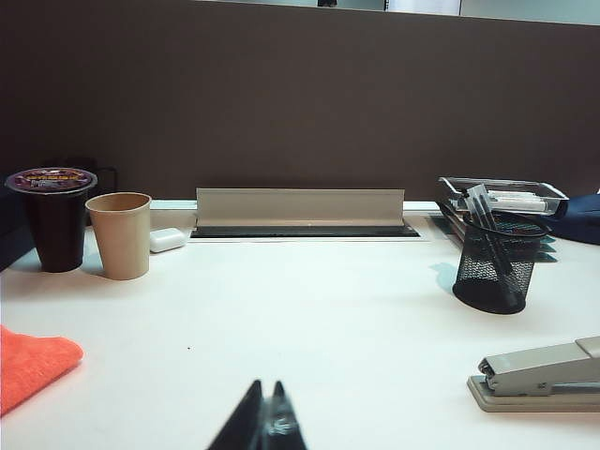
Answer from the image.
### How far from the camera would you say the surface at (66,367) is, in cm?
It's roughly 36.8 cm from the lens.

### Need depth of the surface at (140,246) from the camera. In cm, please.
Approximately 52.9 cm.

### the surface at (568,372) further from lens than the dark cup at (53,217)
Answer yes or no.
no

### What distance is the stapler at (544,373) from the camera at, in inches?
The depth is 13.6 in.

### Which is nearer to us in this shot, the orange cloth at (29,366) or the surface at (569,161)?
The orange cloth at (29,366) sits closer.

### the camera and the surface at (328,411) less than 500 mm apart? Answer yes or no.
yes

